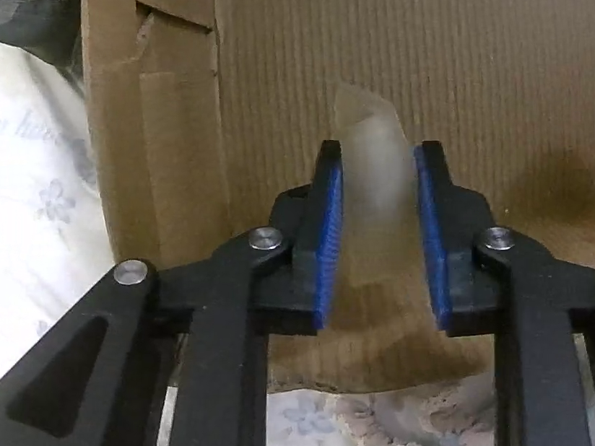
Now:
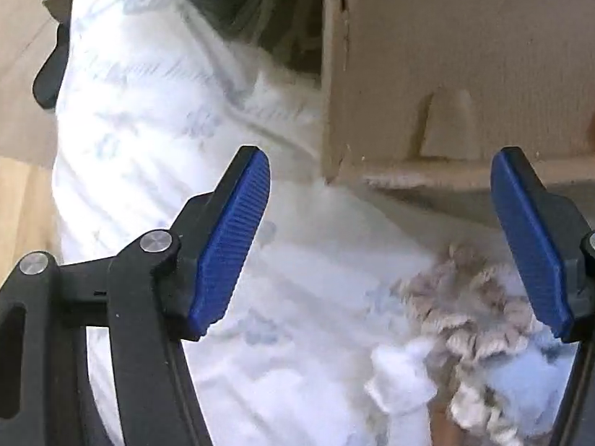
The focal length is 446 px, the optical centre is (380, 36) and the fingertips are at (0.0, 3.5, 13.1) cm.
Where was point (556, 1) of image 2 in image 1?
out of view
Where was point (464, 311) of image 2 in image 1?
[411, 435]
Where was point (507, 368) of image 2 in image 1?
out of view
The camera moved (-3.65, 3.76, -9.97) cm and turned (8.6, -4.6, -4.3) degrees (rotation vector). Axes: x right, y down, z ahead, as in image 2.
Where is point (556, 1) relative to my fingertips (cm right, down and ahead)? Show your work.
Same point in image 1: out of view, so can't triangulate
Estimated depth: about 29.4 cm
Right of the camera: about 12.3 cm
Down from the camera: about -2.4 cm
From the fingertips = (right, down, depth) - fingertips = (12.3, -2.4, 29.4) - (0.0, 3.5, 13.1) = (12.3, -5.9, 16.3) cm
Would closing now pinch that exact spot? no
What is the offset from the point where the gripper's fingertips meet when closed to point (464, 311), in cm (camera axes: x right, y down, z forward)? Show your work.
Same point in image 1: (411, 435)
Lens distortion: too large to triangulate
Estimated depth: about 20.0 cm
Right of the camera: about 4.5 cm
Down from the camera: about 14.5 cm
From the fingertips = (right, down, depth) - fingertips = (4.5, 14.5, 20.0) - (0.0, 3.5, 13.1) = (4.5, 11.0, 6.9) cm
Would closing now pinch that exact spot? no
